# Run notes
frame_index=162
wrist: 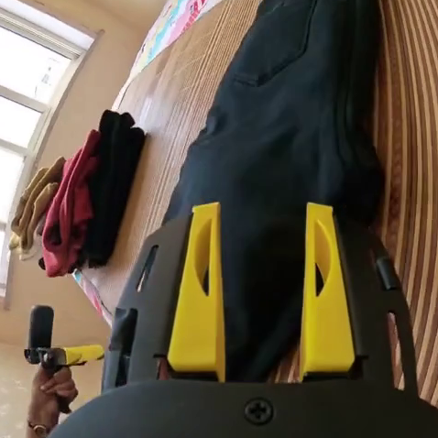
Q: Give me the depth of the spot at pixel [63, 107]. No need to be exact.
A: Approx. 1.4 metres
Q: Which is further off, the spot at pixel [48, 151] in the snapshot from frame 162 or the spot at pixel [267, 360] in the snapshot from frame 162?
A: The spot at pixel [48, 151] in the snapshot from frame 162
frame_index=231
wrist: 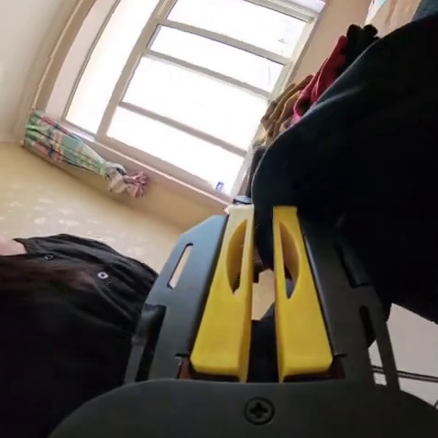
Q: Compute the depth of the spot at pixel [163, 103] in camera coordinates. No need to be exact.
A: Approx. 2.0 metres
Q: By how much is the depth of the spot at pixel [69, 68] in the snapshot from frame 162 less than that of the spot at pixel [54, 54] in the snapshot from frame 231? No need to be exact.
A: 0.4 metres
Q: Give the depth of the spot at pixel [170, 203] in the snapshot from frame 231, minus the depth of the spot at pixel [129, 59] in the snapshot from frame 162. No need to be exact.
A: 0.4 metres
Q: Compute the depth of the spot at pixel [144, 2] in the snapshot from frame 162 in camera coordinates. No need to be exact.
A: Approx. 1.3 metres
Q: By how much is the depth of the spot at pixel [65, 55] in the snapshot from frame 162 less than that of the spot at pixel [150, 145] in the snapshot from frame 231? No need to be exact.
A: 0.6 metres
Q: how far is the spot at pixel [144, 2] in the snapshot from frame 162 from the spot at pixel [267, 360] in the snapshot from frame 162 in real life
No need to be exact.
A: Approx. 2.0 metres
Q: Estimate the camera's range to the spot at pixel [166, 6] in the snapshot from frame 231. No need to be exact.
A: Approx. 1.8 metres
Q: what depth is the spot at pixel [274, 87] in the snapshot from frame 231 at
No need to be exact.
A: Approx. 1.8 metres
